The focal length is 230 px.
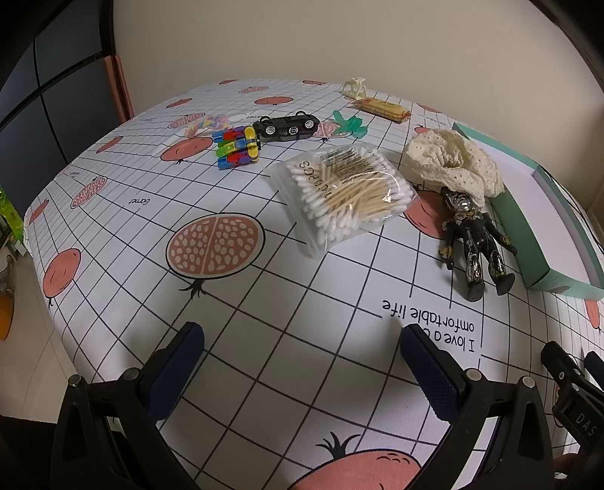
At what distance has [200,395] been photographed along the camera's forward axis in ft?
0.309

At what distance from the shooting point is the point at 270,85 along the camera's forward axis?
18.36 inches

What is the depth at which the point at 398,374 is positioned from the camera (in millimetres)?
102

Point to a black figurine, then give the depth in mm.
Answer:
[472, 241], 127 mm

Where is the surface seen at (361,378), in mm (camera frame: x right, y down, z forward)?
(30, 59, 101)

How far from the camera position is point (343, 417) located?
3.55 inches

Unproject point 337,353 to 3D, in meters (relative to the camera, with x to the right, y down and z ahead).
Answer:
(0.018, 0.048, 0.110)

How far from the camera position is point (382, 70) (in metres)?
0.425

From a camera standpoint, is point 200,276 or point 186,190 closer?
point 200,276

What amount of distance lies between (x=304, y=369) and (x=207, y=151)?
0.250 meters

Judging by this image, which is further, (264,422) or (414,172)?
(414,172)

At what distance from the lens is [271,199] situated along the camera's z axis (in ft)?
0.587

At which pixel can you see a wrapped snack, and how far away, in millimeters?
(383,107), 294 millimeters

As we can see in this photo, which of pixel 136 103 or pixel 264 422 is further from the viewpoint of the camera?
pixel 136 103

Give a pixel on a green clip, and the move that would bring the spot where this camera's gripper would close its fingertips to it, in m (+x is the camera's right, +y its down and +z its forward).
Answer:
[349,126], offset (0.063, -0.206, 0.129)

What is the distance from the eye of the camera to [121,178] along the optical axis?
220mm

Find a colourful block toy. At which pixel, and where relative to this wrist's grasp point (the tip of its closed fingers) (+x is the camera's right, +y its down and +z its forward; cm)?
(238,147), offset (-5.6, -13.5, 5.5)

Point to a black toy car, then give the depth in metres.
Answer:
[287,128], 0.223 metres

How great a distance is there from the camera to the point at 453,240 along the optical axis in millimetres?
146

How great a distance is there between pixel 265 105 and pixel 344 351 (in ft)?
1.322

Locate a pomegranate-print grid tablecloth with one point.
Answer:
(264, 302)

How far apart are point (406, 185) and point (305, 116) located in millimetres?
159
